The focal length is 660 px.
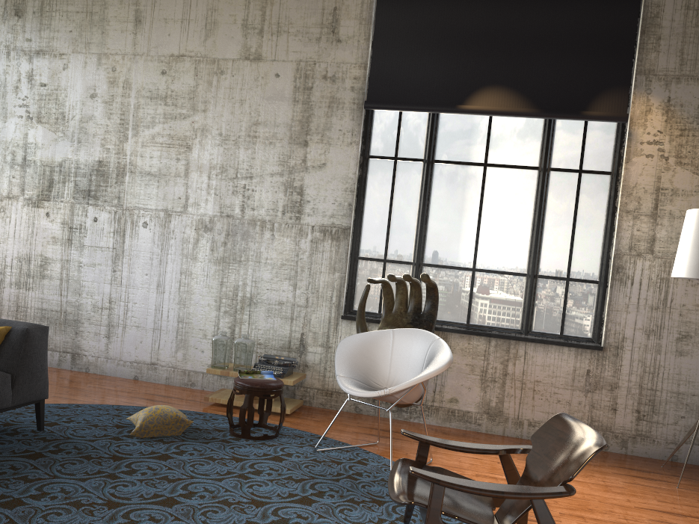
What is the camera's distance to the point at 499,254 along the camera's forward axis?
653 cm

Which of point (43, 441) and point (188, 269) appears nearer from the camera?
point (43, 441)

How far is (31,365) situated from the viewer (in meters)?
4.72

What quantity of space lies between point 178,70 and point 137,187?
133 cm

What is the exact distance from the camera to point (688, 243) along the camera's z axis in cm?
544

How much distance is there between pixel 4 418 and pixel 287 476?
243 cm

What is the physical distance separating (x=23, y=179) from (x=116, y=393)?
111 inches

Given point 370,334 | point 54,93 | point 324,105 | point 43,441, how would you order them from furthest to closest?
point 54,93
point 324,105
point 370,334
point 43,441

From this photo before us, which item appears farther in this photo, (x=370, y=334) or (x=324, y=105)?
(x=324, y=105)

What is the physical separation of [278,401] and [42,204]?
3.54m

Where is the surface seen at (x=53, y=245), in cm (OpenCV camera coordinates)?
(-332, -18, 739)

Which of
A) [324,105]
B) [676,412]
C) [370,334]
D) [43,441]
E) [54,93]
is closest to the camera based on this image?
[43,441]

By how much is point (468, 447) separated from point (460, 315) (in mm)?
2899

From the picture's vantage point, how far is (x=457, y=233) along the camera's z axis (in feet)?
21.7

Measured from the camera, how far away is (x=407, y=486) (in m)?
3.50

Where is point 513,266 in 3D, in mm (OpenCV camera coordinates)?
(1598, 46, 6505)

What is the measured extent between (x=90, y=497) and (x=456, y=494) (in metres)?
2.11

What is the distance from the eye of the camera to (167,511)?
3.71 metres

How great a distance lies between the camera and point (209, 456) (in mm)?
4787

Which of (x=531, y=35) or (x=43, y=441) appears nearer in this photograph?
(x=43, y=441)

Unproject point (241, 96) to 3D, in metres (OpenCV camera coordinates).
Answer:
(-1.13, -1.73, 6.97)

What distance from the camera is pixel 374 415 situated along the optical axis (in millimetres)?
6637

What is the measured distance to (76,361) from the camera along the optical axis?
24.0 feet
